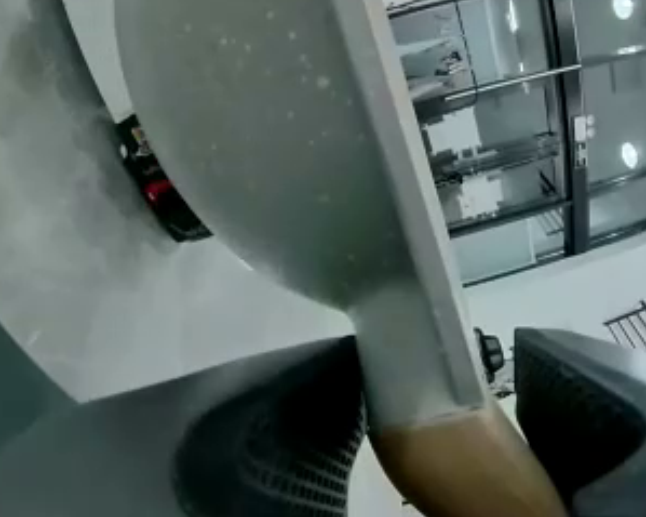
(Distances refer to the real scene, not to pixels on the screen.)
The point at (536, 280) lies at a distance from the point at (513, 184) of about 1.21 m.
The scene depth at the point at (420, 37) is 2.12 m.
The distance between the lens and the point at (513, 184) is 2.86 m.
